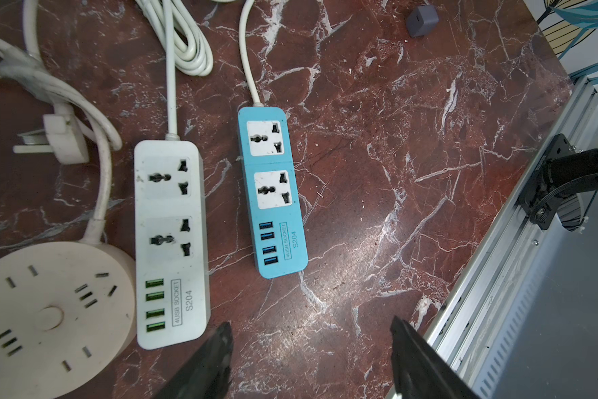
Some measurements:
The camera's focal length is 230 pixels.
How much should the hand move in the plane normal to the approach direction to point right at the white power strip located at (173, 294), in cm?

Left: 11.4 cm, then down: 5.9 cm.

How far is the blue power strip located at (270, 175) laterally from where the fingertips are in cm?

Left: 4.3 cm.

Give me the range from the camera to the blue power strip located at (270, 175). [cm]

22.6 cm.

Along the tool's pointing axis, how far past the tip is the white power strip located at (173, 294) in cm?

7.1 cm.

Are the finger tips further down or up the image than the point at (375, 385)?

Up.

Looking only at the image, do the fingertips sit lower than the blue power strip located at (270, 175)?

Yes.

